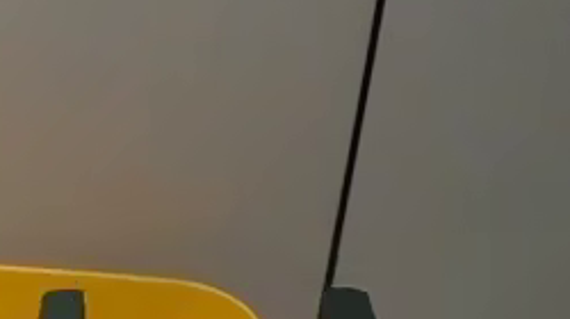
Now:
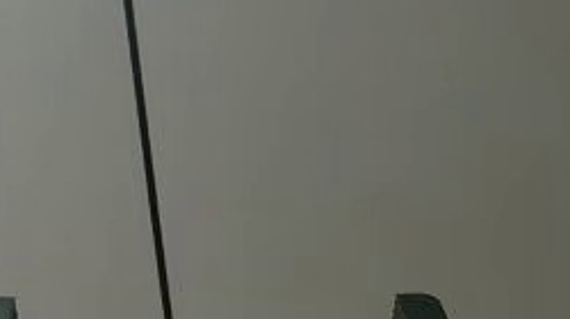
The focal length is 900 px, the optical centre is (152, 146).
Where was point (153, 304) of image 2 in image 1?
out of view
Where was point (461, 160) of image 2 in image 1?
out of view
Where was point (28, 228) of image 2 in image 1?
out of view
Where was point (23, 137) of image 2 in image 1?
out of view
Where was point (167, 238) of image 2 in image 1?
out of view
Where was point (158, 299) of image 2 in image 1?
out of view
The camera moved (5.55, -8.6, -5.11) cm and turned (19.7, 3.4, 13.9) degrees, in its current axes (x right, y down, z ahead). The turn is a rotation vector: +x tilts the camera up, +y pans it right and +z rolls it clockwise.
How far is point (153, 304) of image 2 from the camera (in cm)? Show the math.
In image 1: out of view, so can't triangulate
Depth by eye ≈ 42.1 cm
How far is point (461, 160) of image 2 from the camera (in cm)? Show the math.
In image 1: out of view, so can't triangulate
Depth by eye ≈ 44.2 cm
